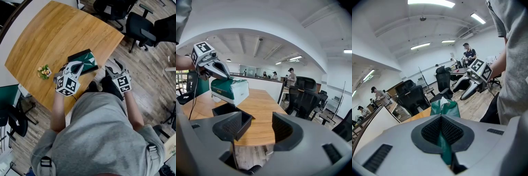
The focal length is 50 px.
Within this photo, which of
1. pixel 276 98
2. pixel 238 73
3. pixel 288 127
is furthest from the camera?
pixel 238 73

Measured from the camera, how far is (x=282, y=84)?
52.03 inches

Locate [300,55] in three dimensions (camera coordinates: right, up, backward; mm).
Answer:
(2609, 2224, -2929)

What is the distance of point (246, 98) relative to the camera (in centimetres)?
63.1

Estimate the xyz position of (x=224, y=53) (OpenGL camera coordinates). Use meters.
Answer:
(-4.448, 4.029, -4.385)

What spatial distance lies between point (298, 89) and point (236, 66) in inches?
247.62

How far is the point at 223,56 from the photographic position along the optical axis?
445.2cm

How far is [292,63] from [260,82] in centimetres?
582.8

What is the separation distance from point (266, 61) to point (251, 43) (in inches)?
113.10

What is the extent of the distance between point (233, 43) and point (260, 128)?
18.496ft

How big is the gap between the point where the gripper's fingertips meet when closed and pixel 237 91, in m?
0.082

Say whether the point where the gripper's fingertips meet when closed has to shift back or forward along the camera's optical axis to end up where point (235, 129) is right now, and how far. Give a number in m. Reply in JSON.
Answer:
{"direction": "back", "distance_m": 0.031}

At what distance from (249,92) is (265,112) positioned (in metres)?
0.508

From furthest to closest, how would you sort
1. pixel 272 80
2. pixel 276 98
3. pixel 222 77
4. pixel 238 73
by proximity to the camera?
pixel 238 73 → pixel 276 98 → pixel 272 80 → pixel 222 77

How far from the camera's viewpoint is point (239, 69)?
5477 millimetres

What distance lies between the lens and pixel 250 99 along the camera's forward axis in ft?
2.070

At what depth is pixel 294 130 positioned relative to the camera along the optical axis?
5.2cm

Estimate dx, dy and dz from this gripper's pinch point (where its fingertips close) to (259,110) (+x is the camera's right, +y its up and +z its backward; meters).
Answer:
(-0.022, -0.164, -0.358)

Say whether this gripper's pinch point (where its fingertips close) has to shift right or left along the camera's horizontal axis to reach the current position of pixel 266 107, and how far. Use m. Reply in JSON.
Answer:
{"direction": "right", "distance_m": 0.053}

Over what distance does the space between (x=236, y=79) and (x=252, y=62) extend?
6.254 metres

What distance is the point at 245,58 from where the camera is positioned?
5.242 metres

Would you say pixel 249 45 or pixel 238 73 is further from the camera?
pixel 238 73

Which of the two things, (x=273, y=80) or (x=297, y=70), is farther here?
(x=297, y=70)

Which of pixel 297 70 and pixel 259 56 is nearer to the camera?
pixel 297 70

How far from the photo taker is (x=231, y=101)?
0.434 feet

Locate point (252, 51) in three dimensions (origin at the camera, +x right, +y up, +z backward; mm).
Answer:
(-1144, 3896, -4734)

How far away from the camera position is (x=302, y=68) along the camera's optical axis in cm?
422.3
